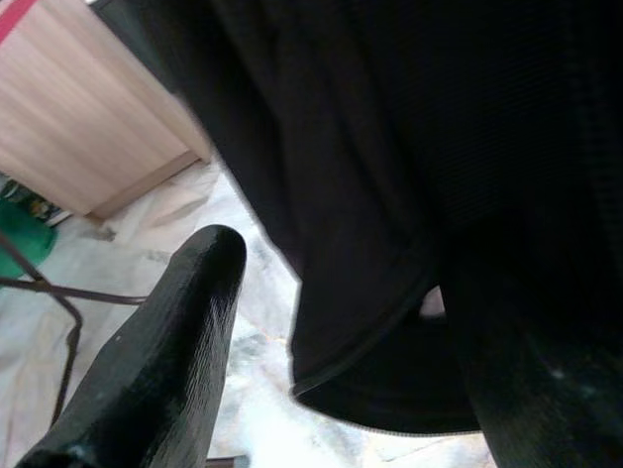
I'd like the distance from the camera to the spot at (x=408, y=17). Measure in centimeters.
6.4
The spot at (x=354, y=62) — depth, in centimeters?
7.2
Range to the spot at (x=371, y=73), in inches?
2.8
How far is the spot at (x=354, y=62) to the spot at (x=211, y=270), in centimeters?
4.9
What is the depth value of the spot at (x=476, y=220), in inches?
3.0
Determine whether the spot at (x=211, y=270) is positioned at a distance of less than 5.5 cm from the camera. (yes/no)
No.
